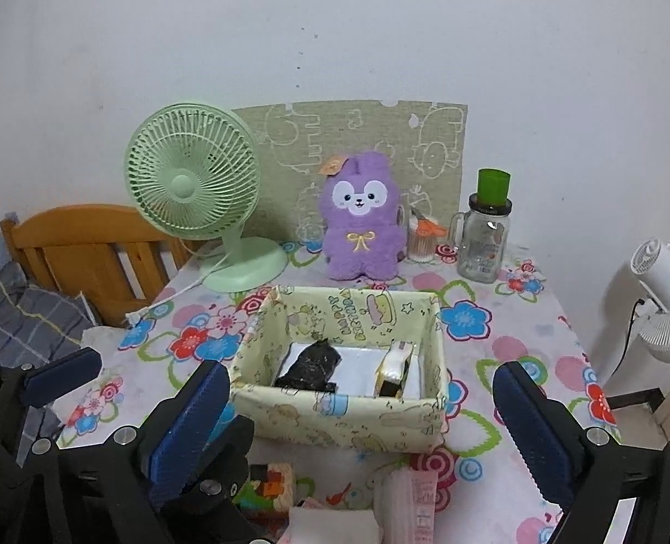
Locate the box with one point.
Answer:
[352, 414]

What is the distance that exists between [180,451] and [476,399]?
0.36 metres

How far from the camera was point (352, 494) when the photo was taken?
27.6cm

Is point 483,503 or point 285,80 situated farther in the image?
point 285,80

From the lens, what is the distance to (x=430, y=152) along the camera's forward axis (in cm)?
58.0

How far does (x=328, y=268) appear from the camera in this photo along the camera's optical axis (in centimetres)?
59.8

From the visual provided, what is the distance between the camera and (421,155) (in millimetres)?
585

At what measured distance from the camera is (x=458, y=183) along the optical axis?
601 mm

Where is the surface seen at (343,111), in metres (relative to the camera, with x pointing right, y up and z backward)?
(0.012, 0.290, -0.563)

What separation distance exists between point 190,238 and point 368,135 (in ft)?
1.18

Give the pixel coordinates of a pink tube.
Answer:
(421, 524)

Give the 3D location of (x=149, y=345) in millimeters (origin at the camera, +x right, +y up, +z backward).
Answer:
(-293, -114, -465)

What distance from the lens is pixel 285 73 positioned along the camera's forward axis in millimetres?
534

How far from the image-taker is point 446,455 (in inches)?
11.80

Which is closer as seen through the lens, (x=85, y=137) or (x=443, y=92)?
(x=443, y=92)

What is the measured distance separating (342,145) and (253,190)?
21.7 centimetres

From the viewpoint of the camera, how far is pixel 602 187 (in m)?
0.54

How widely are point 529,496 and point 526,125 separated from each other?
59.5cm

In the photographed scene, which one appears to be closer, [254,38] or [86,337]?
[254,38]
